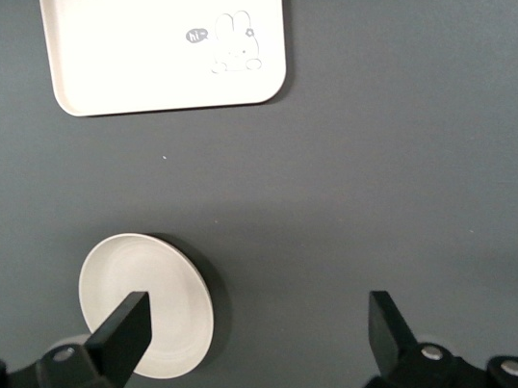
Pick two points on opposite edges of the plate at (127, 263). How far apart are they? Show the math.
Physical size ≈ 19.4 cm
Edges: (91, 251), (204, 354)
Size in the image = √((204 - 91)² + (354 - 251)²) = 153 px
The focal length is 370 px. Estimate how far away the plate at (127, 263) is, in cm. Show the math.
Depth = focal length · physical size / size in the image = 370 · 19.4 / 153 = 46.9 cm
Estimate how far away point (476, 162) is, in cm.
36.3
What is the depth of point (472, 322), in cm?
39.0
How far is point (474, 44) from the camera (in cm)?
34.6
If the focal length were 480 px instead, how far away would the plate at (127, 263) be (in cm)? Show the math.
Depth = focal length · physical size / size in the image = 480 · 19.4 / 153 = 60.9 cm
